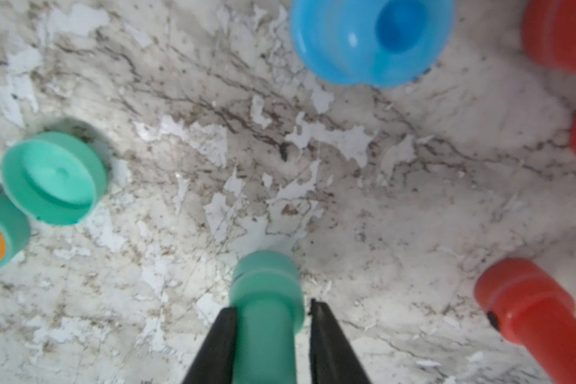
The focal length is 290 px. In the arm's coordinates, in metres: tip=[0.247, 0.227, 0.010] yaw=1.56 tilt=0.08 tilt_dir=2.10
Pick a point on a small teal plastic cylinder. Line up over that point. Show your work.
Small teal plastic cylinder: at (274, 374)
Going straight down, the gripper lands at: (264, 278)
Offset right in the picture: about 0.000 m
Offset up in the picture: about 0.012 m (as if seen from straight overhead; perspective puts the point's pixel below the landing spot)
Picture right, in the arm's axes = (cos(yaw), sin(yaw)) = (cos(1.56), sin(1.56)) = (0.011, 1.000)
Picture up, in the arm's axes = (-sin(yaw), cos(yaw)) = (-1.000, 0.011)
Move = offset right * picture right + offset up * picture up = 0.000 * (0.011, 1.000) + 0.012 * (-1.000, 0.011) = (-0.012, 0.000) m
Target = tip + move = (0.247, 0.227) + (-0.012, 0.000) = (0.235, 0.227) m
Length of the move = sqrt((-0.012)^2 + 0.000^2) = 0.012 m
Already lined up (within 0.02 m)? 0.012 < 0.02, so yes
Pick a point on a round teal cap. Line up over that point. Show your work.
Round teal cap: at (53, 175)
Going straight down, the gripper lands at: (264, 278)
Offset right in the picture: about -0.065 m
Offset up in the picture: about 0.043 m
Picture right, in the arm's axes = (cos(yaw), sin(yaw)) = (cos(1.56), sin(1.56)) = (0.011, 1.000)
Picture up, in the arm's axes = (-sin(yaw), cos(yaw)) = (-1.000, 0.011)
Move = offset right * picture right + offset up * picture up = -0.065 * (0.011, 1.000) + 0.043 * (-1.000, 0.011) = (-0.044, -0.065) m
Target = tip + move = (0.247, 0.227) + (-0.044, -0.065) = (0.203, 0.162) m
Length of the move = sqrt((-0.044)^2 + (-0.065)^2) = 0.078 m
Already lined up (within 0.02 m)? 0.078 >= 0.02, so no
